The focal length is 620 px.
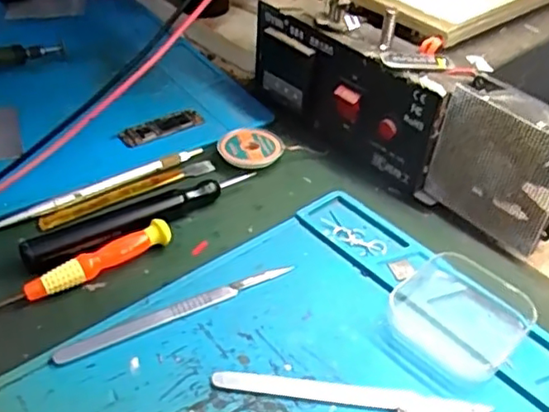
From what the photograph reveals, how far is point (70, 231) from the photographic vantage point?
354 millimetres

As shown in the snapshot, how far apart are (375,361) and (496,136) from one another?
14.6 cm

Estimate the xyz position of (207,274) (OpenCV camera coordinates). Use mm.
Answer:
(-38, 39, 352)

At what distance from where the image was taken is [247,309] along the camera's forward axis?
33.2 centimetres

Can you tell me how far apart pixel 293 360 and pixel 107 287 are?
0.366 feet

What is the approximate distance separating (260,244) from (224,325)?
0.065 m

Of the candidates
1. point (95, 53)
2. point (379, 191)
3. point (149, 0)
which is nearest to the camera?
point (379, 191)

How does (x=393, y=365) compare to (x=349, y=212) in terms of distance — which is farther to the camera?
(x=349, y=212)

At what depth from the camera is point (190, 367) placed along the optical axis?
0.306 meters

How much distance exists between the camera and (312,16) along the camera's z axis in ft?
1.331

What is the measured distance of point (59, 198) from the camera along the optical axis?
1.264 ft

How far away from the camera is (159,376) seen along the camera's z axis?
0.986 ft

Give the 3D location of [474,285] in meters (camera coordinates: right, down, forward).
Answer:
(0.111, 0.044, 0.345)

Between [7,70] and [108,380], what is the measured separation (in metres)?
0.314

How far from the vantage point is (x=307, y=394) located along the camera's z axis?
0.297 m

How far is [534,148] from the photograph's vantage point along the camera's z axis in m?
0.337

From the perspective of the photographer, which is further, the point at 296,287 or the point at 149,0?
the point at 149,0

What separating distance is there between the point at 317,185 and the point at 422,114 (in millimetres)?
87

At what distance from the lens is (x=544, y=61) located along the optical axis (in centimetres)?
43.2

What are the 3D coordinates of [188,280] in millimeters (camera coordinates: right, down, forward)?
(-48, 42, 347)

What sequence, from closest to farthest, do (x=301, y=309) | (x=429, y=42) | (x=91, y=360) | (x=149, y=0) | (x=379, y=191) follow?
(x=91, y=360) < (x=301, y=309) < (x=429, y=42) < (x=379, y=191) < (x=149, y=0)

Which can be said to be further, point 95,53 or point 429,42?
point 95,53

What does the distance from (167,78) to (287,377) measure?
30.0 centimetres
